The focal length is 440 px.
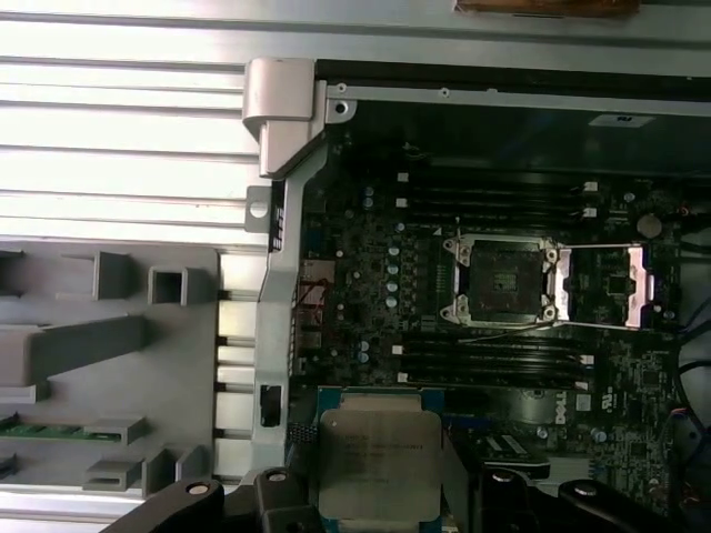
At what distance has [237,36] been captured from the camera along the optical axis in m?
0.39

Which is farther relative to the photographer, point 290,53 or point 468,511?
point 290,53

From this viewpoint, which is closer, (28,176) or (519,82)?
(519,82)

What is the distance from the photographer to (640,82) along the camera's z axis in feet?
0.68

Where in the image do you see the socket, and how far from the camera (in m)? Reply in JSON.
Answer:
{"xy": [500, 283], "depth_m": 0.355}

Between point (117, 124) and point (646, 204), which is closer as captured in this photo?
point (646, 204)

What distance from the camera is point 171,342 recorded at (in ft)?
1.23

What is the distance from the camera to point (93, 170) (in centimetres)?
38.5

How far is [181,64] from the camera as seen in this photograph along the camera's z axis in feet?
1.27

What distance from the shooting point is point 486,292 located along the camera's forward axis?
35.4 centimetres

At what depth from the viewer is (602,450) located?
352 millimetres

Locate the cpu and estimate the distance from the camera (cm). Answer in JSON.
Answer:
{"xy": [377, 464], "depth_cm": 15.2}

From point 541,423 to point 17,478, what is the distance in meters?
0.44

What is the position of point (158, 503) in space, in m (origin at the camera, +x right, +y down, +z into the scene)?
(-0.042, 0.050, 0.094)

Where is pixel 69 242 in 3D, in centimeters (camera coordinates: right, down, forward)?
(-24.8, -2.5, 38.1)

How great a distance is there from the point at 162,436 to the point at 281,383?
8.82 inches

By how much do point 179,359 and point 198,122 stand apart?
0.21 metres

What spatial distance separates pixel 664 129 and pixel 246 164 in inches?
11.86

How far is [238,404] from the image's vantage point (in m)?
0.38
